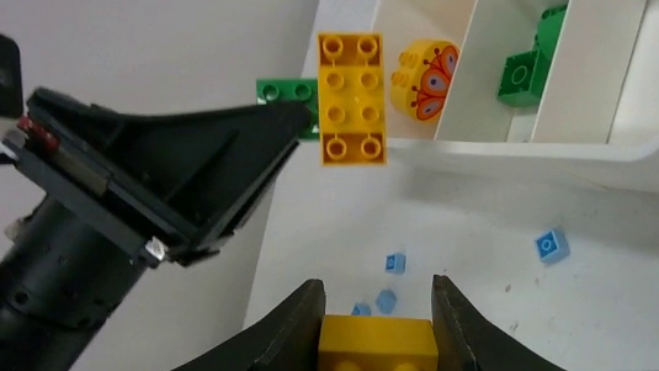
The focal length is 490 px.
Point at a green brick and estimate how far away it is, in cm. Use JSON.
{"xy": [297, 89], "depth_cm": 24.4}
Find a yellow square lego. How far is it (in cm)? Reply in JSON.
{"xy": [376, 362], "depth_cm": 12.0}
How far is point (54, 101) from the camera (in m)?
0.21
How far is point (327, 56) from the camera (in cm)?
22.8
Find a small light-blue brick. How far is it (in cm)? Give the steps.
Pixel: (551, 245)
Edge pixels: (538, 253), (566, 239)
Apparent span = √((566 - 538)² + (253 - 239)²) = 31 px
Real span ≈ 1.9 cm
Distance = focal length · real span / apparent span = 490 · 1.9 / 31 = 30.0 cm
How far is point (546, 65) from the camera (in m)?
0.32
